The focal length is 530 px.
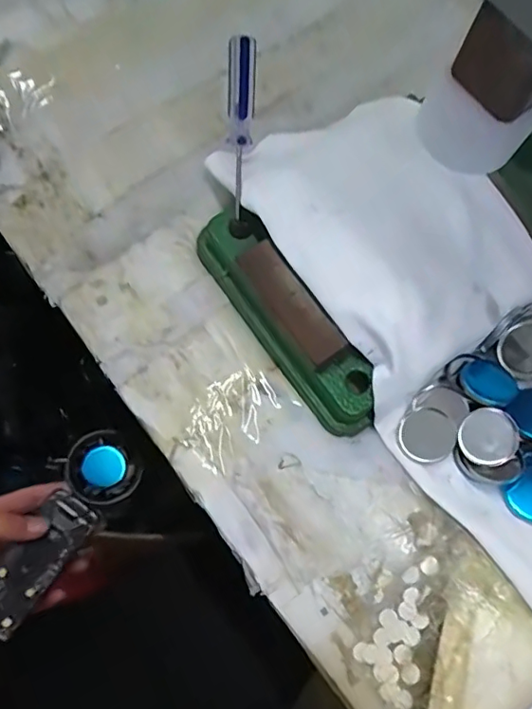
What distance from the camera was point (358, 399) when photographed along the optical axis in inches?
11.42

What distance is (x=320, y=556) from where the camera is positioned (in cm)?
28.4

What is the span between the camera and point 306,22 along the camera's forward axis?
399mm

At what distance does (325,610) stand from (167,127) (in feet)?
1.00

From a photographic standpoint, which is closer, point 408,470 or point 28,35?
point 408,470

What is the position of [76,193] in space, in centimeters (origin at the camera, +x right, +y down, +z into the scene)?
(-11.5, -9.7, 33.0)

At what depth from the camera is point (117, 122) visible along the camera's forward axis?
0.35 m

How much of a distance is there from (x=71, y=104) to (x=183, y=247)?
0.13 metres

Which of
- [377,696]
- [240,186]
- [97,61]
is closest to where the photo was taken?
[377,696]

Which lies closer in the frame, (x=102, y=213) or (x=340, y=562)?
(x=340, y=562)

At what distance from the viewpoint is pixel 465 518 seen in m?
0.28

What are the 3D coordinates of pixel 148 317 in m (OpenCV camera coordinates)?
(-0.071, -0.022, 0.322)

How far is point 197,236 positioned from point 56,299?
0.312ft

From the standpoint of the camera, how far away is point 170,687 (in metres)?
0.40

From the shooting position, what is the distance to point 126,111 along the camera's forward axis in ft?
1.16

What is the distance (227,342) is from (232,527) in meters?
0.11

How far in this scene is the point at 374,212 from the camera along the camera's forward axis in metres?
0.29

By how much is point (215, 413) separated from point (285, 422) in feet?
0.14

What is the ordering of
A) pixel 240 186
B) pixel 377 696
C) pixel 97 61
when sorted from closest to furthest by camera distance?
pixel 377 696
pixel 240 186
pixel 97 61

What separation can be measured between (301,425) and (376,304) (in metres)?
0.08

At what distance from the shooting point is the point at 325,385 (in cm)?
29.2

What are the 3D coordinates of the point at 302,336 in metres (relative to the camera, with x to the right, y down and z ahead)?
(0.020, -0.009, 0.292)

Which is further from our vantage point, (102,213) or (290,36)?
(290,36)
